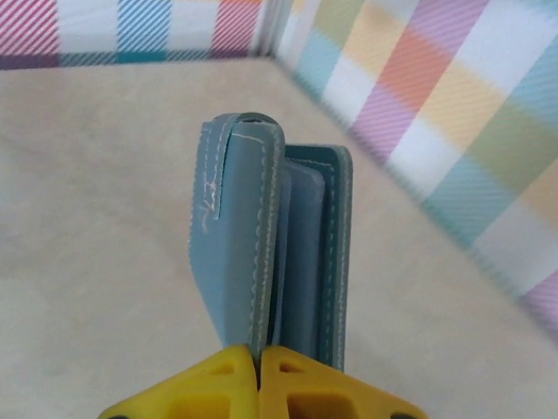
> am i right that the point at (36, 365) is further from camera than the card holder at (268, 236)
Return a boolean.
true
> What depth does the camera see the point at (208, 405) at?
71 mm
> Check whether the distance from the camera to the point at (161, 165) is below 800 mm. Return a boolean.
true
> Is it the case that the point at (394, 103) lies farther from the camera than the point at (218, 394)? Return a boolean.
true
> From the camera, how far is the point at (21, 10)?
546 mm
